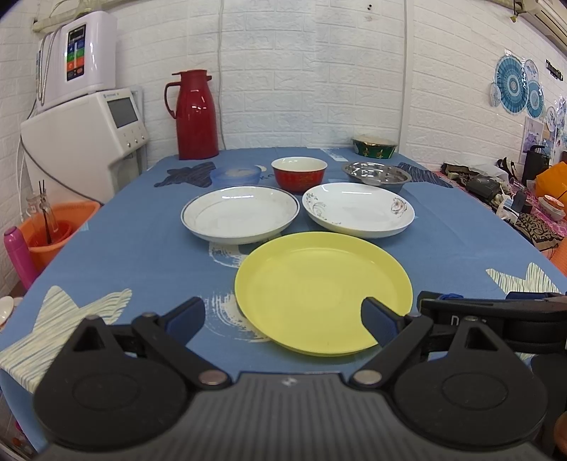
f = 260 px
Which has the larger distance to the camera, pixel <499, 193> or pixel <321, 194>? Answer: pixel <499, 193>
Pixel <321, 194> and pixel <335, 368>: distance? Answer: 314 mm
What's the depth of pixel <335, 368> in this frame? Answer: 195 mm
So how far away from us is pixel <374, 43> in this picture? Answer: 731 mm
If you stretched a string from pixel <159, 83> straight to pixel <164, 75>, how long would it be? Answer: 35 mm
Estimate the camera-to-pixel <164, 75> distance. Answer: 711 mm
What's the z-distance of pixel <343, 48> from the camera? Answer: 740 mm
